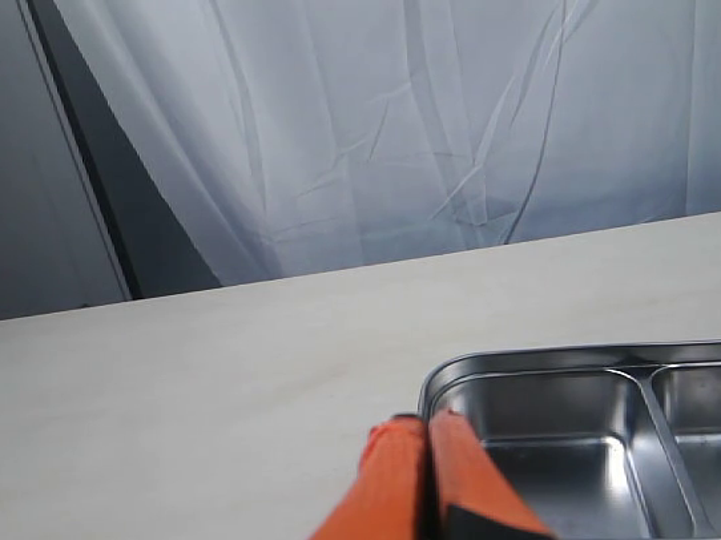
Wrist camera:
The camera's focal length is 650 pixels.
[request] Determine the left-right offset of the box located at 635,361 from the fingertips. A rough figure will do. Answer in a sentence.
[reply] The lateral offset of the box located at 635,361 from the gripper fingertips is 13 centimetres to the right.
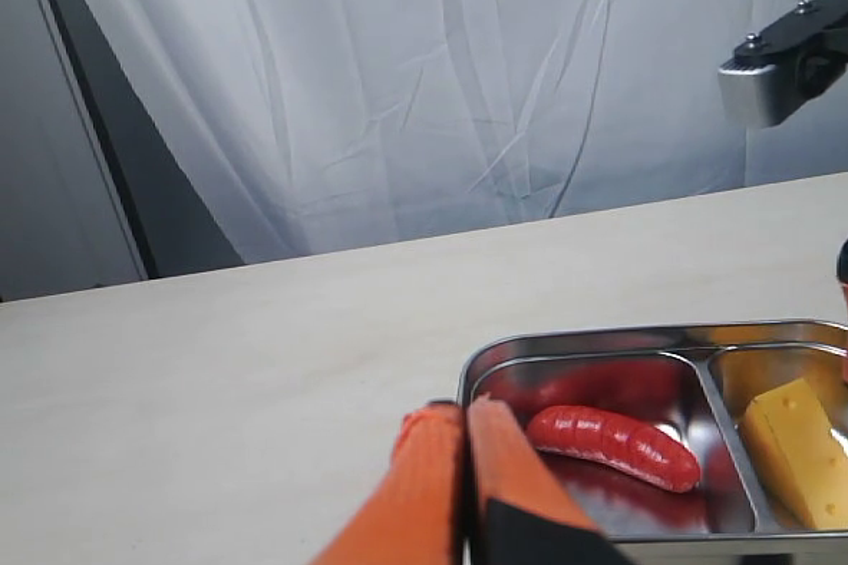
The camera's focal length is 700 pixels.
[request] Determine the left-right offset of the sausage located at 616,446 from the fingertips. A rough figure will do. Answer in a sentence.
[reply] The lateral offset of the sausage located at 616,446 from the gripper fingertips is 8 centimetres to the right.
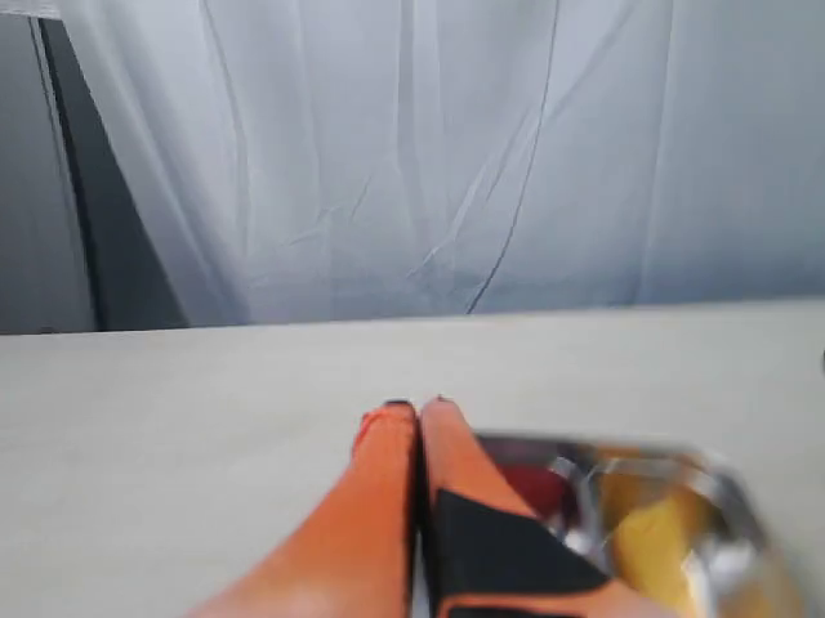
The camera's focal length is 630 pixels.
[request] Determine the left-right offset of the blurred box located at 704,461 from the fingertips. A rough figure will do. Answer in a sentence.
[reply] The lateral offset of the blurred box located at 704,461 from the gripper fingertips is 18 centimetres to the right.
